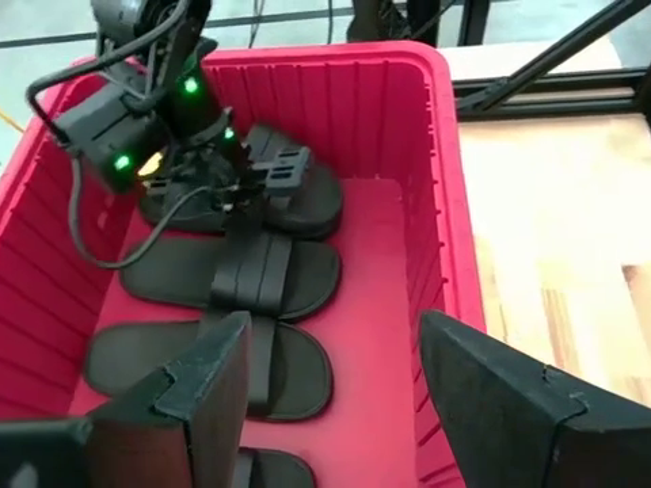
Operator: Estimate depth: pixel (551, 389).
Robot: 0.069 metres
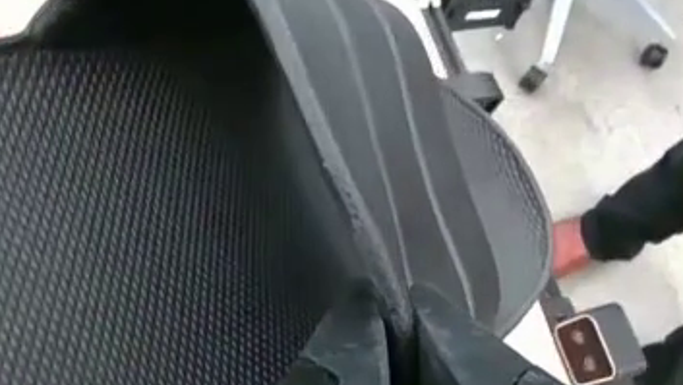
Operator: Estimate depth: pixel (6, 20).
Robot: 0.464 metres
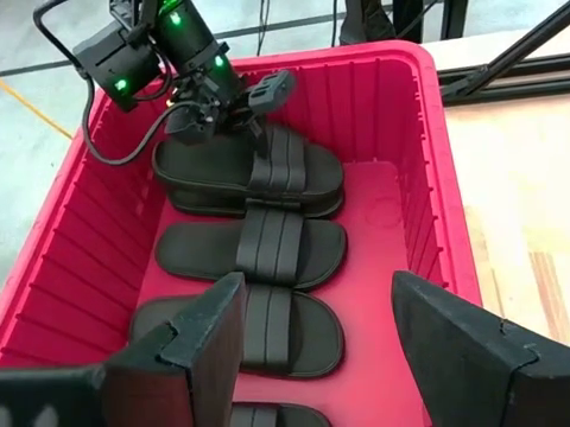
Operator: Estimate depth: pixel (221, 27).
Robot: 2.655 metres
